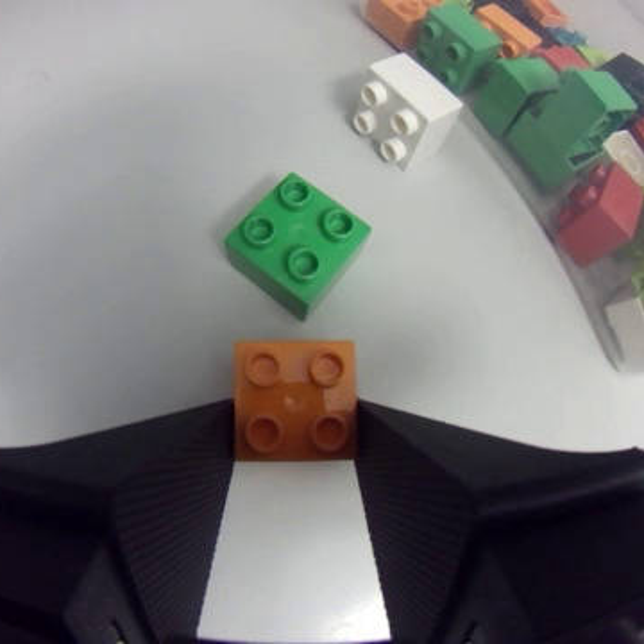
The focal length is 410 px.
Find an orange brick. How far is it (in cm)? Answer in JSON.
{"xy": [294, 401], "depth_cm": 9.4}
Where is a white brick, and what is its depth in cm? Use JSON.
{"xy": [405, 108], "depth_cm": 12.4}
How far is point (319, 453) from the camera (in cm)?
9.2
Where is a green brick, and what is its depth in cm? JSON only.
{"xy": [301, 242], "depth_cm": 11.6}
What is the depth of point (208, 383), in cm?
12.1
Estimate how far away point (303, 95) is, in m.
0.157
